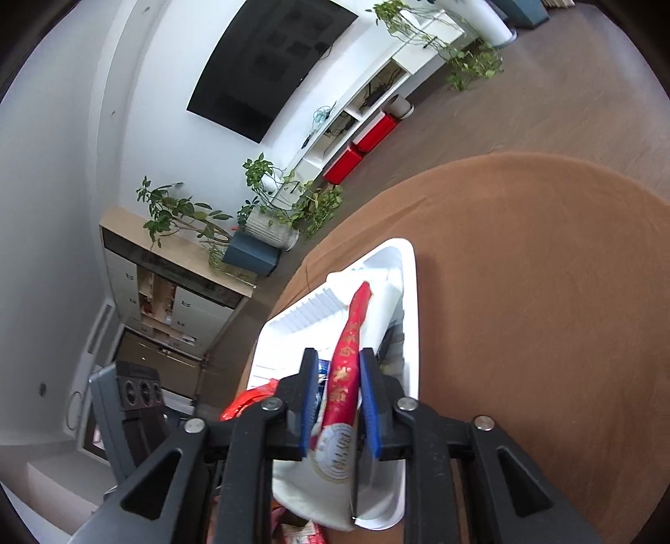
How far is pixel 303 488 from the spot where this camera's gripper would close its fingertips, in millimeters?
67

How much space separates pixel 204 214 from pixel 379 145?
169.1 cm

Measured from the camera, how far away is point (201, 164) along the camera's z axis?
1.875 m

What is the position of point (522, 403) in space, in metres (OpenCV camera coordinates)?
(0.089, 0.054, 0.090)

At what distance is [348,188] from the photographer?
5.539ft

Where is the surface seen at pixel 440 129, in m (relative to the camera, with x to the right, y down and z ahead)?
(0.515, -0.801, 1.015)

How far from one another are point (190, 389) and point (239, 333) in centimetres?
273.0

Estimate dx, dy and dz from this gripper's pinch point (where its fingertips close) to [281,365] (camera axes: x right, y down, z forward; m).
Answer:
(-0.074, 0.064, 0.199)

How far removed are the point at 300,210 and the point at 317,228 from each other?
243mm

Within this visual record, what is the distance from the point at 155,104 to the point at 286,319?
243.6 cm

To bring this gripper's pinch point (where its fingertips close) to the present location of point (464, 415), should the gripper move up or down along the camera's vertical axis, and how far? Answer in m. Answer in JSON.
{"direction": "down", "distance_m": 0.031}

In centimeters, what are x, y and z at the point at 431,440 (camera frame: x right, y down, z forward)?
(2.7, 4.3, 6.1)

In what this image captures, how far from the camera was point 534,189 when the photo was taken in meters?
0.122

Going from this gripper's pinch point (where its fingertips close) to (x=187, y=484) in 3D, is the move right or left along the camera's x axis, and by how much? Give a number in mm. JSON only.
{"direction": "left", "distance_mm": 37}

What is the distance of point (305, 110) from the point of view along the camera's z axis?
1.532 m

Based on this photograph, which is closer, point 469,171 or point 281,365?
point 469,171

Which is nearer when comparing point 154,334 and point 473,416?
point 473,416

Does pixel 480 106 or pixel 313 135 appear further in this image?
pixel 313 135

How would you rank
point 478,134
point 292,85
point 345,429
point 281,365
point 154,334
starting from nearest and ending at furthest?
1. point 345,429
2. point 281,365
3. point 478,134
4. point 292,85
5. point 154,334

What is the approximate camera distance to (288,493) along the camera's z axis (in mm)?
79

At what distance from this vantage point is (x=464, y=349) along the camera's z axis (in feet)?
0.440

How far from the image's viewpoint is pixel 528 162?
0.130 meters

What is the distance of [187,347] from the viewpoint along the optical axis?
14.088 ft

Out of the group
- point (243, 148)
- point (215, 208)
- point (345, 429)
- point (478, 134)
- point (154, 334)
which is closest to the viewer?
point (345, 429)

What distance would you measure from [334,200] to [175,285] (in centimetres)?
247.3

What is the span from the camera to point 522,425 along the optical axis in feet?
0.277

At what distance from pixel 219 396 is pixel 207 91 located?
315.7 cm
